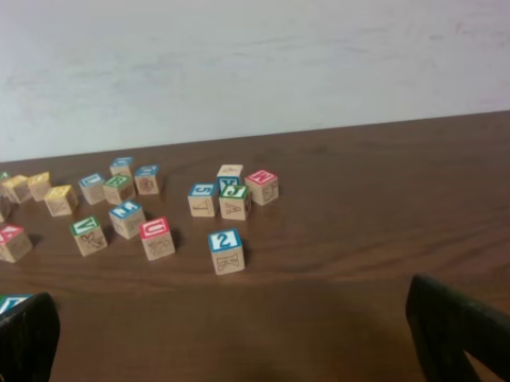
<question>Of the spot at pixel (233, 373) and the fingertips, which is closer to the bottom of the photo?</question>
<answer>the spot at pixel (233, 373)</answer>
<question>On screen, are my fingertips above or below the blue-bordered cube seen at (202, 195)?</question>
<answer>below</answer>
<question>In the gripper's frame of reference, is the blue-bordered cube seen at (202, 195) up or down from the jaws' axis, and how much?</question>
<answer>0.105 metres down</answer>
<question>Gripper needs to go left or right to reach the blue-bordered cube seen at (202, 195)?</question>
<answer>left</answer>
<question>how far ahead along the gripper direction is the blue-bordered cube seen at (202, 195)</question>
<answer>approximately 0.296 metres</answer>
